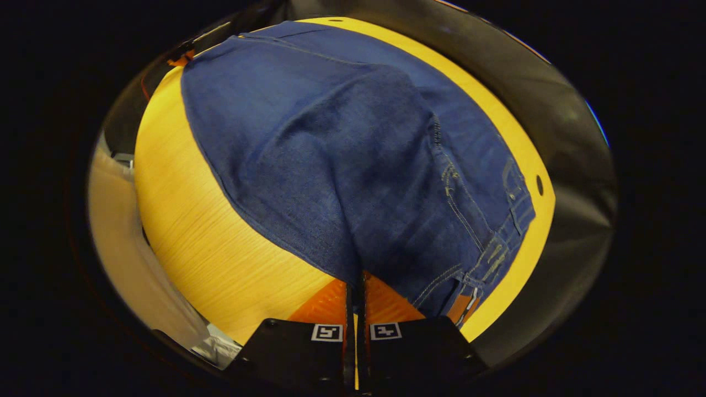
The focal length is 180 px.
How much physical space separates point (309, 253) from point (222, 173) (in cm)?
9.6

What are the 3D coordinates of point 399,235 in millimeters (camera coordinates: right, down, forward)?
(33, 27, 123)

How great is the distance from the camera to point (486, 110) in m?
0.187

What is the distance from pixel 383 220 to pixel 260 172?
97 mm

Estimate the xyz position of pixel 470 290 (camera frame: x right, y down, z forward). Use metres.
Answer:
(0.118, 0.101, 0.128)

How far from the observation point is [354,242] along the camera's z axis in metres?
0.117

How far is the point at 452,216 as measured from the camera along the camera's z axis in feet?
0.436

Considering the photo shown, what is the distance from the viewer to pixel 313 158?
0.119 metres

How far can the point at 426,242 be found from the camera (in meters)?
0.125

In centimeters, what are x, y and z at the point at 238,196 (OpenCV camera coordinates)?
(-8.4, -0.5, 10.8)

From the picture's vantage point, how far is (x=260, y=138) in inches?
4.46

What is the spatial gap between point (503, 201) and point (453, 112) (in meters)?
0.135

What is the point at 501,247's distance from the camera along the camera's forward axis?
5.49 inches

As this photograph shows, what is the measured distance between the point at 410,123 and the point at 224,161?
0.159 meters

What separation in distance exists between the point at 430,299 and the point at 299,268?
4.42 inches

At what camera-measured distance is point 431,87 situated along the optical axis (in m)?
0.161

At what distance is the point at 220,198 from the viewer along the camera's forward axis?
0.113 m

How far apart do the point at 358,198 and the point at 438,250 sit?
0.079m
